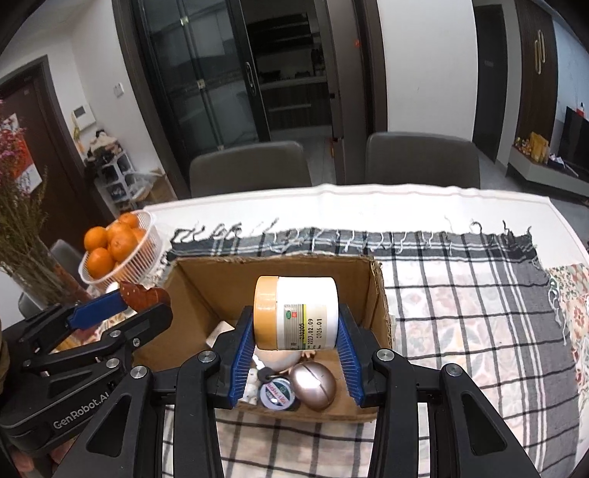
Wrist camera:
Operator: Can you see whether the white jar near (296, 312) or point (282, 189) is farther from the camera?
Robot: The more distant is point (282, 189).
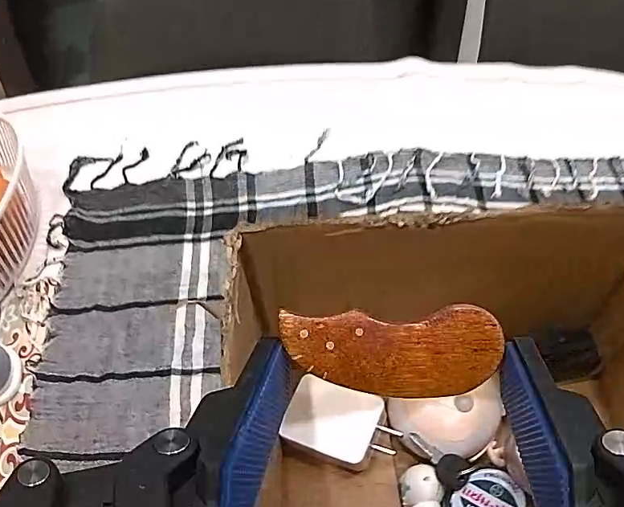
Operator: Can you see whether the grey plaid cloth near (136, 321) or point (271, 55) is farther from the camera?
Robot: The more distant is point (271, 55).
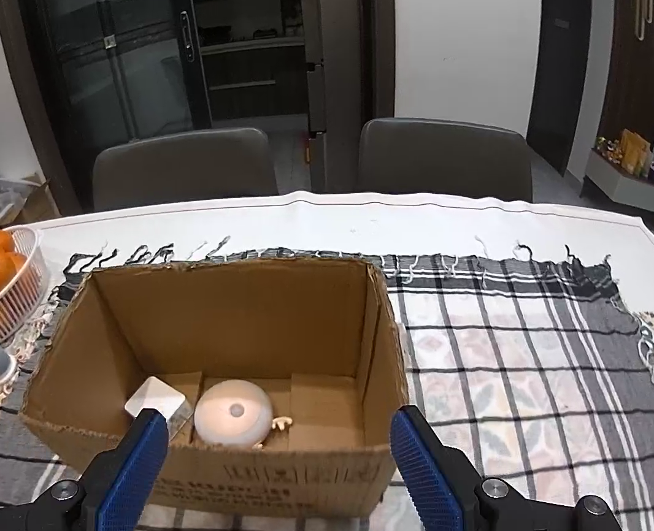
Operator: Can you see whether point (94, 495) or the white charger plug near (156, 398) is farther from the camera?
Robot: The more distant is the white charger plug near (156, 398).
